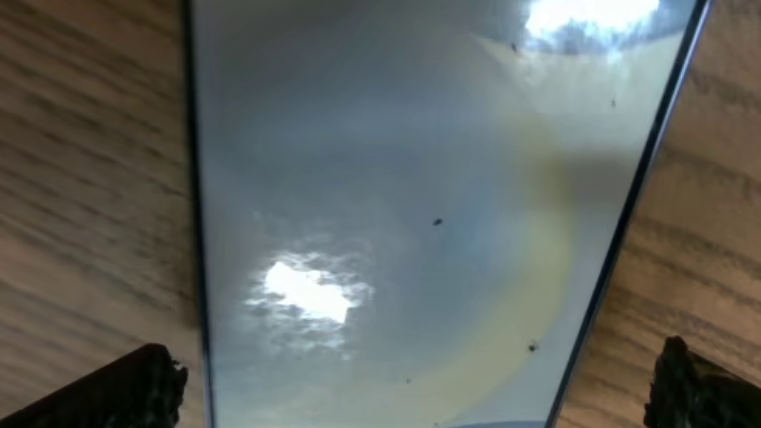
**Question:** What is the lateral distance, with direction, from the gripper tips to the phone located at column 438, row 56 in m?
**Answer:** right by 0.004 meters

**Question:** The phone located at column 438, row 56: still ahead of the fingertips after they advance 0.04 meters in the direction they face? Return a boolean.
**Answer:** false

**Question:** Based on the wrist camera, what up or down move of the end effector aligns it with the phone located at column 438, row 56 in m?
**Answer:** up by 0.056 meters

